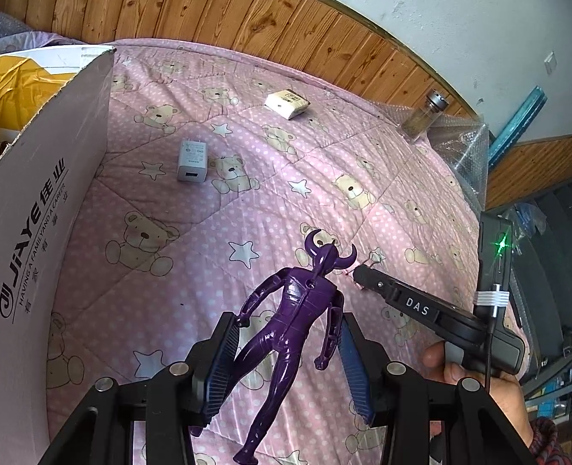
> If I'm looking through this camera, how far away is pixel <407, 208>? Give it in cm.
43.5 centimeters.
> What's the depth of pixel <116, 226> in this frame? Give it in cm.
19.3 centimeters.
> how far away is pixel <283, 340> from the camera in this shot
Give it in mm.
105 millimeters.
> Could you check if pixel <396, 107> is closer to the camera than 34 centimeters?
Nope.
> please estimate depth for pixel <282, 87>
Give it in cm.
49.2 centimeters.
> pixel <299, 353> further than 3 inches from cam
Yep.
